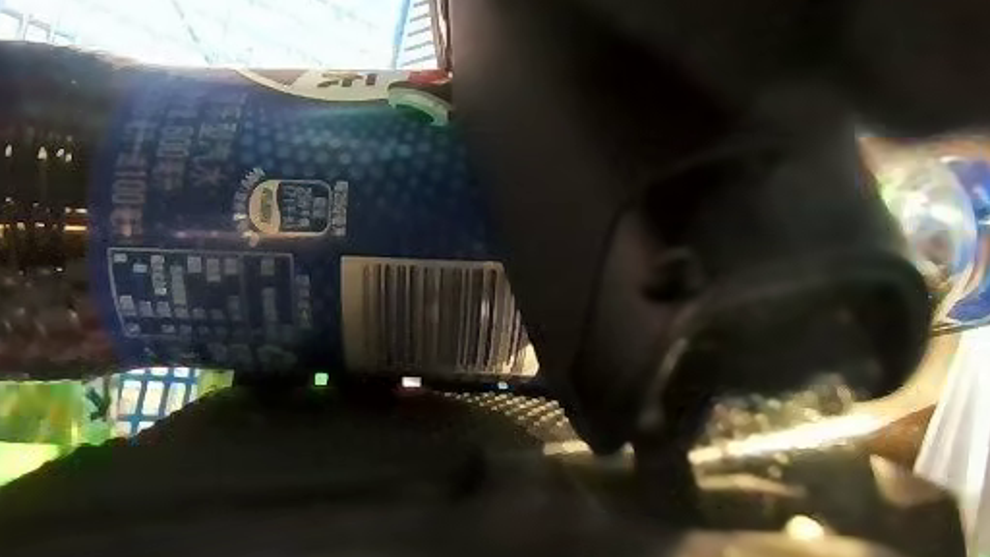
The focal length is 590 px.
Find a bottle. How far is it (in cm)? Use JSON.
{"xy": [28, 209], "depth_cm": 6.8}
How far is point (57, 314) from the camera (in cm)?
7.2
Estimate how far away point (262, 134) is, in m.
0.07
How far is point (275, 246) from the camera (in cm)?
6.7
